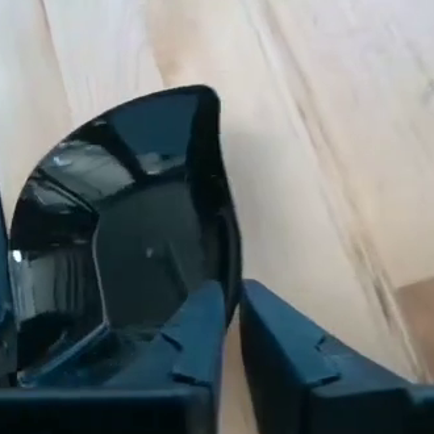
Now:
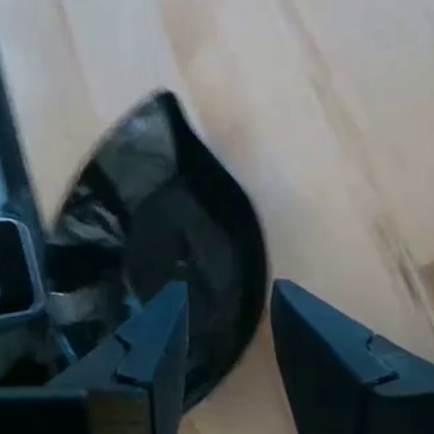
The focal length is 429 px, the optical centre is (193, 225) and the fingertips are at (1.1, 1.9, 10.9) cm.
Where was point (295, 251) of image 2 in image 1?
[267, 258]
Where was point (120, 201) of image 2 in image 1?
[85, 199]
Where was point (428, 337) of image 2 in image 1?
[400, 356]
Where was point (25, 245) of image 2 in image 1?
out of view
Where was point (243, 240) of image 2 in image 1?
[224, 244]
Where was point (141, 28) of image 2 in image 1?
[124, 32]
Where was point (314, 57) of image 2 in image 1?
[300, 79]
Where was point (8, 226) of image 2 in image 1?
out of view
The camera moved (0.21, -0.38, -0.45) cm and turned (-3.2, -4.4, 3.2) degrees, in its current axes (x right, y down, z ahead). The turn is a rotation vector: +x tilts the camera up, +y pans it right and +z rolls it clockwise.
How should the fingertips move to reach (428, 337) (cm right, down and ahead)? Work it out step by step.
Same point in image 1: (400, 356)
Lens distortion: small
Without the rotation = (400, 356) rotated by (3.2, 4.4, -3.2) degrees = (445, 322)
Shift in x = 445 - 428 = 17 px
Pixels from centre = 445 - 193 = 252 px
Depth = (focal length * move right - pixels from centre * move ahead) / shift = (429 * 0.21 - 252 * (-0.45)) / 17 = (90.09 - (-113.4)) / 17 = 203.49 / 17 = 12.0 cm
Right of the camera = (x - centre x) * depth / focal length = (428 - 193) * 12.0 / 429 = 6.6 cm
Down from the camera = (y - centre y) * depth / focal length = (337 - 225) * 12.0 / 429 = 3.1 cm
Offset = (right, down, depth) - fingertips = (6.6, 3.1, 12.0) - (1.1, 1.9, 10.9) = (5.5, 1.2, 1.1) cm
If I closed now, would that point be between the fingertips? no
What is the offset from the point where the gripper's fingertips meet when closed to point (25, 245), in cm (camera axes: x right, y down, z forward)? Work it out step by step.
Same point in image 1: out of view, so can't triangulate
Depth ≈ 18.6 cm
Right of the camera = (x - centre x) * depth / focal length = (25 - 193) * 18.6 / 429 = -7.3 cm
Down from the camera = (y - centre y) * depth / focal length = (245 - 225) * 18.6 / 429 = 0.9 cm
Offset = (right, down, depth) - fingertips = (-7.3, 0.9, 18.6) - (1.1, 1.9, 10.9) = (-8.4, -1.0, 7.7) cm
If I closed now, would that point be between the fingertips? no
